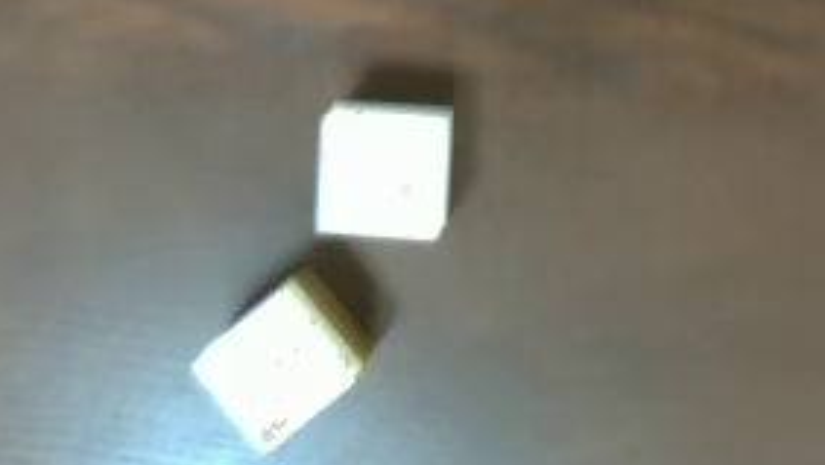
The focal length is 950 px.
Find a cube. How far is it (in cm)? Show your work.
Pixel: (282, 367)
Edge pixels: (247, 315), (323, 408)
Apparent size = sqrt((323 - 247)^2 + (408 - 315)^2) = 120 px
True size ≈ 3.0 cm
Distance from the camera = focal length * true size / apparent size = 950 * 3.0 / 120 = 23.8 cm
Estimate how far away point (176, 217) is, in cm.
26.2
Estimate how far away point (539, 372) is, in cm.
26.7
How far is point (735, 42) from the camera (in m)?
0.257
